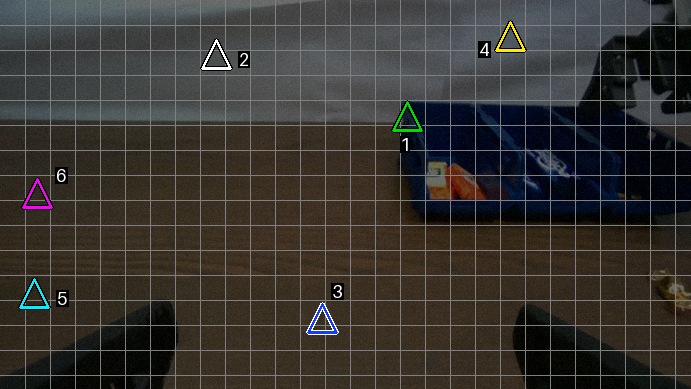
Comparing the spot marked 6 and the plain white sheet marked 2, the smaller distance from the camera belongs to the spot marked 6.
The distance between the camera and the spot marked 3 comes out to twenty-eight centimetres.
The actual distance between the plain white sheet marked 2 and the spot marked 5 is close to forty centimetres.
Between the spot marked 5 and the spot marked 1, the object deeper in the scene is the spot marked 1.
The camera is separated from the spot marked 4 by fifty-four centimetres.
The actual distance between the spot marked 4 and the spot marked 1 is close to twenty-seven centimetres.
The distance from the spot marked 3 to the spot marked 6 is thirty-eight centimetres.
